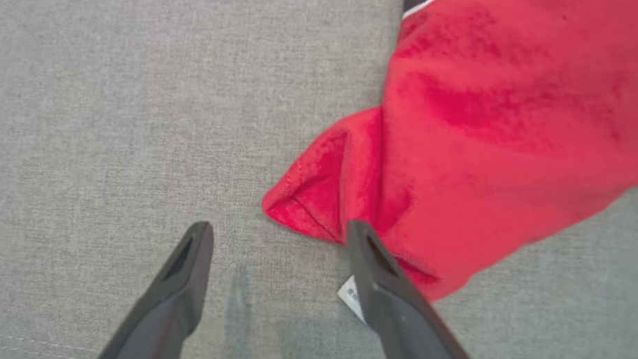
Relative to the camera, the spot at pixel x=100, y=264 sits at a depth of 15 centimetres.
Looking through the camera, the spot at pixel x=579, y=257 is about 15 centimetres away.
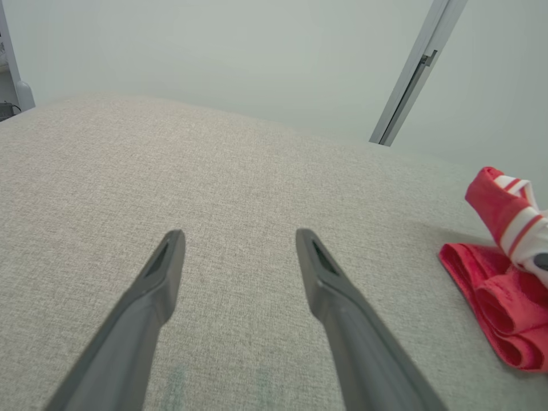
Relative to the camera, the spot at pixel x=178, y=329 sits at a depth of 16 centimetres.
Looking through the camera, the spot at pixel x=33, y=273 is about 16 centimetres away.
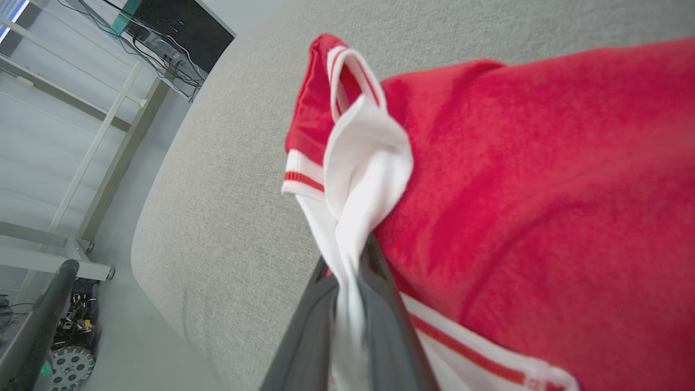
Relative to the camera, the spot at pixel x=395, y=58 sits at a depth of 19 centimetres.
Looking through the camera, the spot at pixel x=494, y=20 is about 16 centimetres away.
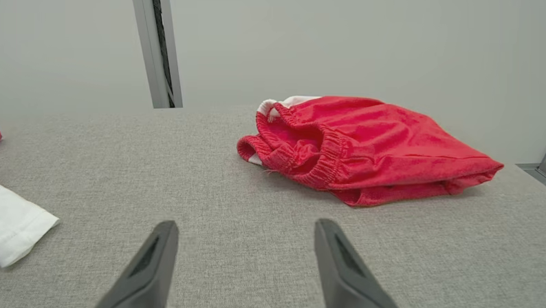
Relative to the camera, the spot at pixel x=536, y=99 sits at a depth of 78 centimetres.
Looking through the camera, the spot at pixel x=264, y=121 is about 31 centimetres away.
